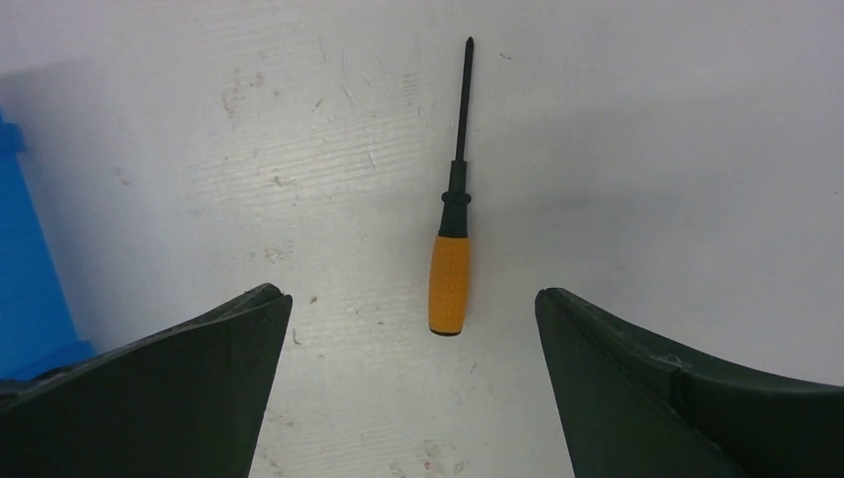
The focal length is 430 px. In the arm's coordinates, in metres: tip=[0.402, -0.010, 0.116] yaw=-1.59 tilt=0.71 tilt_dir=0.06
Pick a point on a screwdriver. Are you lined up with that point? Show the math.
Screwdriver: pixel (449, 259)
Where the gripper would land if lowered vertically: (424, 241)
Gap right in the image ≈ 0.014 m
Gap up in the image ≈ -0.007 m
Image right, in the arm's axes = (cos(yaw), sin(yaw)) = (cos(-1.59), sin(-1.59)) = (-0.019, -1.000)
Image up, in the arm's axes = (-sin(yaw), cos(yaw)) = (1.000, -0.019)
Move = gap right × image right + gap up × image up = 0.014 × (-0.019, -1.000) + (-0.007) × (1.000, -0.019) = (-0.007, -0.014) m
New position = tip + move = (0.402, -0.010) + (-0.007, -0.014) = (0.395, -0.024) m
Distance to move = √((-0.007)² + (-0.014)²) = 0.016 m
Lined up (within 0.02 m)? 0.016 < 0.02, so yes
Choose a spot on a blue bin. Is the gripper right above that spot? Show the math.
Blue bin: pixel (42, 346)
Where the gripper would land if lowered vertically: (424, 241)
Gap right in the image ≈ -0.222 m
Gap up in the image ≈ -0.061 m
Image right, in the arm's axes = (cos(yaw), sin(yaw)) = (cos(-1.59), sin(-1.59)) = (-0.019, -1.000)
Image up, in the arm's axes = (-sin(yaw), cos(yaw)) = (1.000, -0.019)
Move = gap right × image right + gap up × image up = -0.222 × (-0.019, -1.000) + (-0.061) × (1.000, -0.019) = (-0.057, 0.223) m
New position = tip + move = (0.402, -0.010) + (-0.057, 0.223) = (0.345, 0.213) m
Distance to move = √((-0.057)² + 0.223²) = 0.230 m
Lined up (within 0.02 m)? 0.230 ≥ 0.02, so no
